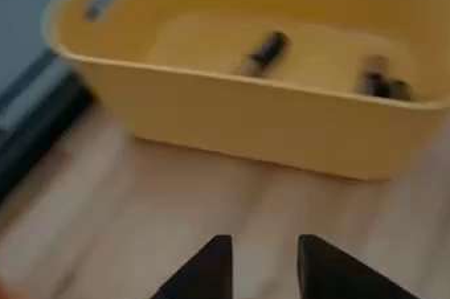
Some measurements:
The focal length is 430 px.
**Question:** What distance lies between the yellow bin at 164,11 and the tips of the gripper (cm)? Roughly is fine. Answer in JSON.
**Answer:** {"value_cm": 24}

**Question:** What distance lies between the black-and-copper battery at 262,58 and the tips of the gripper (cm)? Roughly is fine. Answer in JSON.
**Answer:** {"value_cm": 19}

